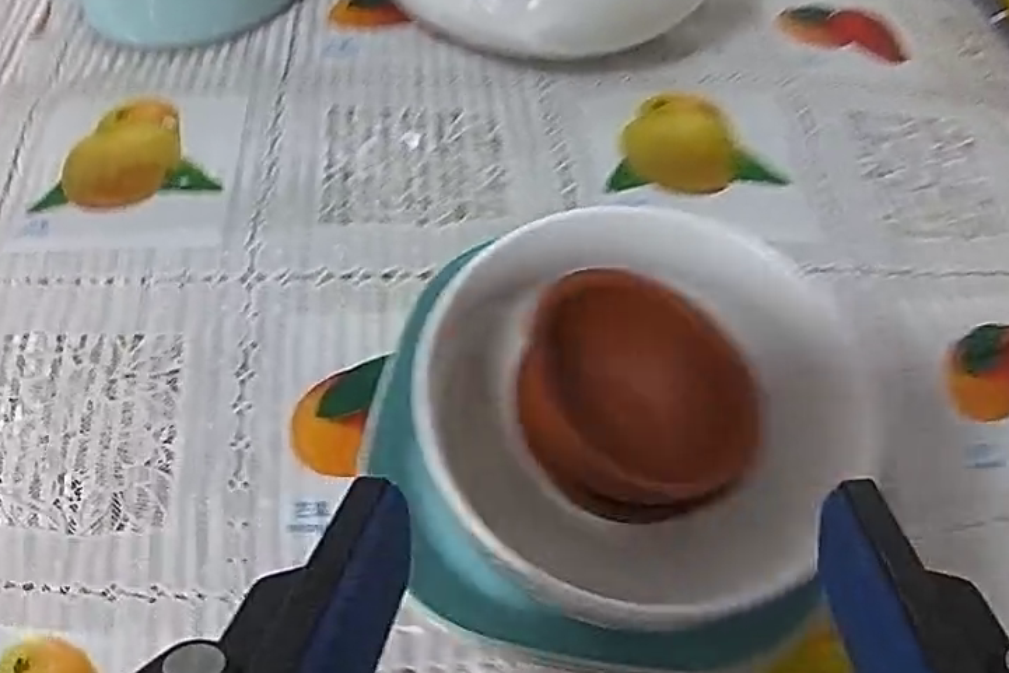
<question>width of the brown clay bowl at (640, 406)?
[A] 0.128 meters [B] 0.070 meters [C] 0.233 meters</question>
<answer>B</answer>
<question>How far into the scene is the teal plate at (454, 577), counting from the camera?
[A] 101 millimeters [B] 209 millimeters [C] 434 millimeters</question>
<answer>B</answer>
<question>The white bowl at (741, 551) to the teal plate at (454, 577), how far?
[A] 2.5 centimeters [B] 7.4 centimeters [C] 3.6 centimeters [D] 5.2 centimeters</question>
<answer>B</answer>
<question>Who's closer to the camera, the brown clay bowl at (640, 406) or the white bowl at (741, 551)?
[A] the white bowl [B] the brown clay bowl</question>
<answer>A</answer>
